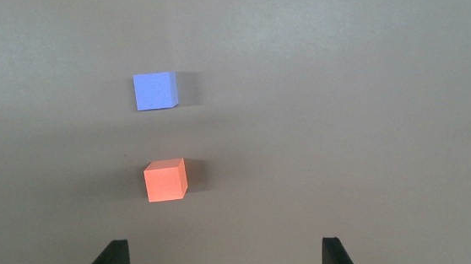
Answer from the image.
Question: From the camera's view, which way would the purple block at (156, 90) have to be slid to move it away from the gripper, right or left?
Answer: left

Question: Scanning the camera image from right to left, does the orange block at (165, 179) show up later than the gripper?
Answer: yes

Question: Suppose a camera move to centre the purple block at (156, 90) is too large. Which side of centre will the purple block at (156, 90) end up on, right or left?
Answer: right

